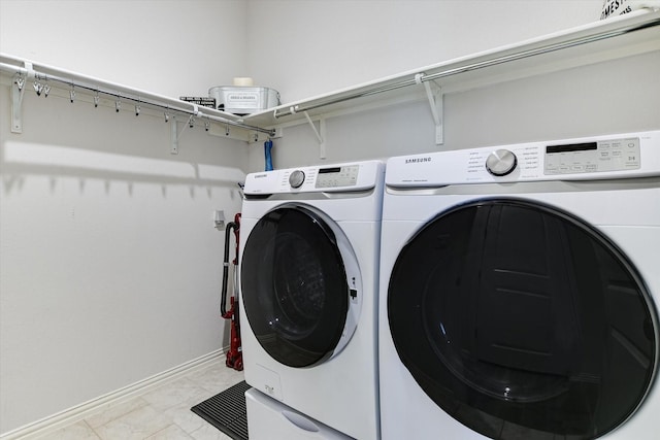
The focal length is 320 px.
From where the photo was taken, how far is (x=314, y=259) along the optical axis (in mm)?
1194

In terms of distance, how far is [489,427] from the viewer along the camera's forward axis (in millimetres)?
821

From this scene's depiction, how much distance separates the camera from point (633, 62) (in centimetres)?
128

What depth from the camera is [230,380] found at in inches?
85.9

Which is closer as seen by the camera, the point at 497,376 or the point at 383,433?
the point at 497,376

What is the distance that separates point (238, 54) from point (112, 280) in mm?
1970

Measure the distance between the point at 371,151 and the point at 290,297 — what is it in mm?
1099

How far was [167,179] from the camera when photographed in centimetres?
216

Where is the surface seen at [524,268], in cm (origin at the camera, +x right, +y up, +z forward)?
(48, -12, 79)

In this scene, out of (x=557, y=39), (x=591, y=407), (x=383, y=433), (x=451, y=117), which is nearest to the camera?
(x=591, y=407)

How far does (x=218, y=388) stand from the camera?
81.8 inches

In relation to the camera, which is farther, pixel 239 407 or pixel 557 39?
pixel 239 407

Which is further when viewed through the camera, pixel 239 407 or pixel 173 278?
pixel 173 278

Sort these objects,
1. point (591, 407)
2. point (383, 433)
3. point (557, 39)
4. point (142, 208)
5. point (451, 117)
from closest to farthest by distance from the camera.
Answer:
point (591, 407)
point (383, 433)
point (557, 39)
point (451, 117)
point (142, 208)

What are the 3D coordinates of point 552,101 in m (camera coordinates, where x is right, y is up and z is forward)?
(1.00, 0.53, 1.44)

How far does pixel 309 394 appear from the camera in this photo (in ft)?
3.90

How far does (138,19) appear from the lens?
2033 millimetres

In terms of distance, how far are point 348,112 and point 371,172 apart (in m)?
1.12

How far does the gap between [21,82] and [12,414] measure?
5.30 ft

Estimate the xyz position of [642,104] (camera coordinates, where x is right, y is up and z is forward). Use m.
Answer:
(1.24, 0.46, 1.27)

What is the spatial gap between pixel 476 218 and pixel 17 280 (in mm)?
2115

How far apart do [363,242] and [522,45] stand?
100 cm

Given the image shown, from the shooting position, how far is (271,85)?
2.55 m
